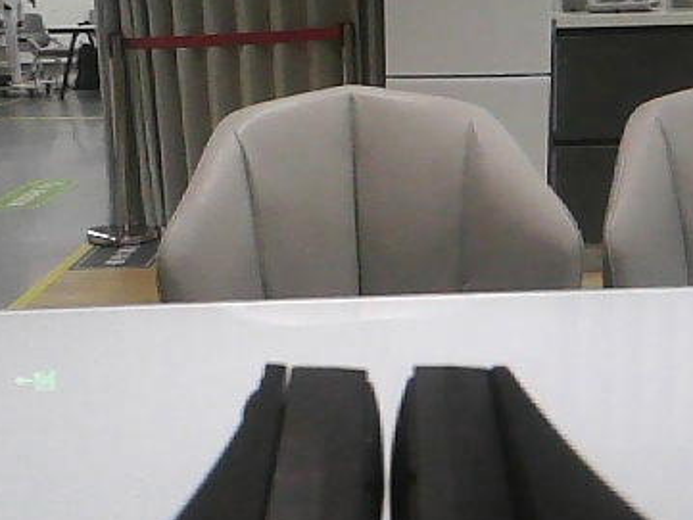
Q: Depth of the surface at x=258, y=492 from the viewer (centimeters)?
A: It's roughly 8.7 cm from the lens.
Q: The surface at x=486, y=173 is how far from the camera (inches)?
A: 44.1 in, roughly.
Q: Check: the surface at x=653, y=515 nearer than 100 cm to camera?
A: yes
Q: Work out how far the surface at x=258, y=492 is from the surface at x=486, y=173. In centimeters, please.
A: 105.5 cm or so.
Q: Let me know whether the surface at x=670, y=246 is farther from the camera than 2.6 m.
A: no
